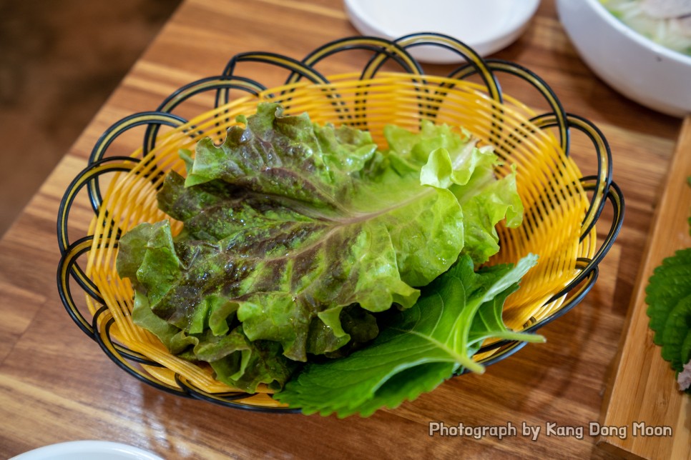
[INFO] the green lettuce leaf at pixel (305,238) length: 7.0 inches.
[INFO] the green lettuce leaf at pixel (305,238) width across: 4.7 inches.
